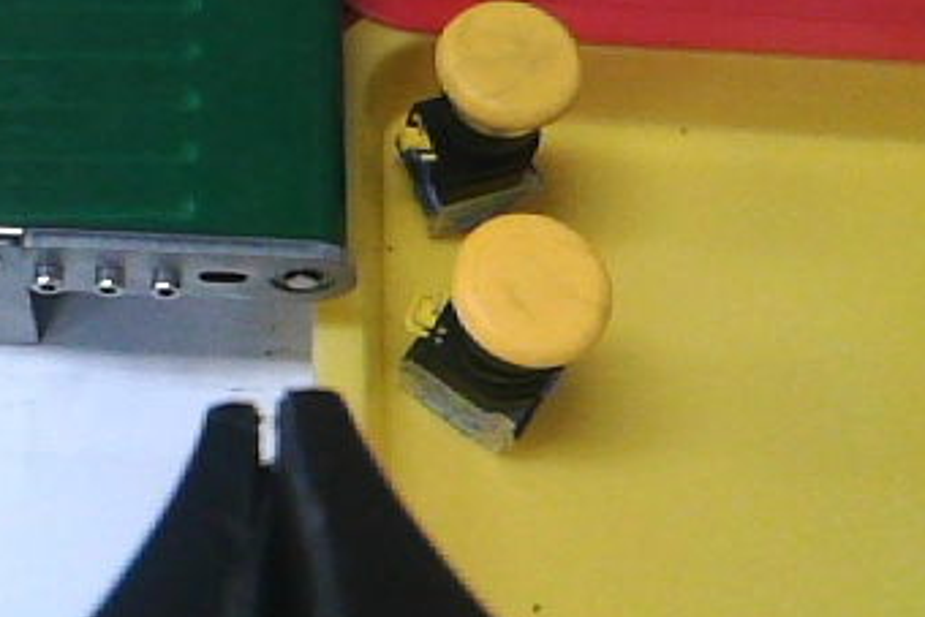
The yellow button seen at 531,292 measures 1.4 inches across.
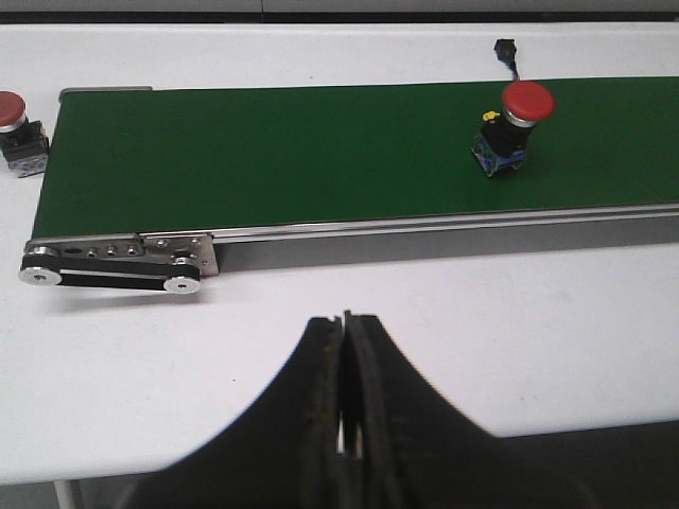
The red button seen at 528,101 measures 1.5 inches across.
